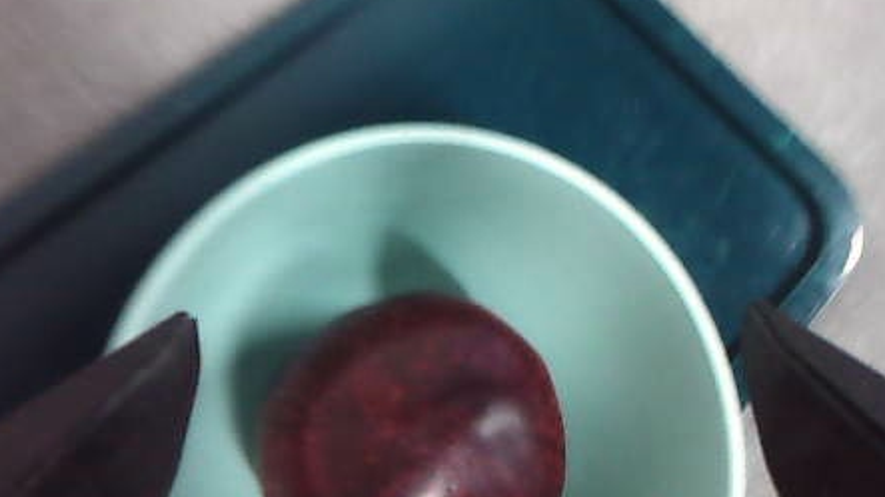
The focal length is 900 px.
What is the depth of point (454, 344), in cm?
18.2
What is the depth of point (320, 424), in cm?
17.4
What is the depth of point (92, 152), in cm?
22.7
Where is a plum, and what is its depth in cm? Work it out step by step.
Position in the image: (414, 444)
Edge pixels: (262, 442), (564, 442)
Apparent size = 564 - 262 = 302 px
True size ≈ 6.1 cm
Distance from the camera = focal length × true size / apparent size = 900 × 6.1 / 302 = 18.2 cm
